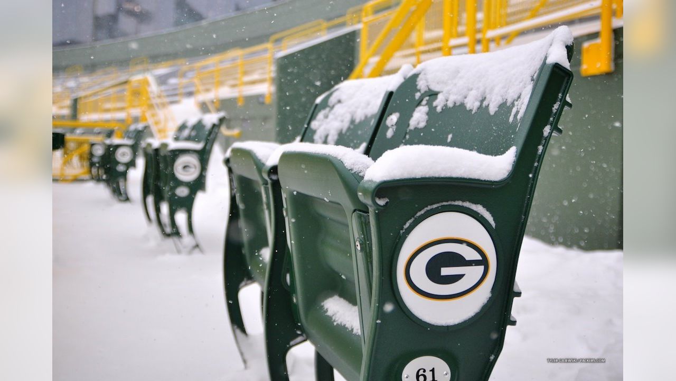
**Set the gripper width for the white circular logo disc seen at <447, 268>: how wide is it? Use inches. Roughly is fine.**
Around 9 inches across.

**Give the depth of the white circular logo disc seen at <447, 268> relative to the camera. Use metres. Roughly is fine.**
The depth is 1.48 metres.

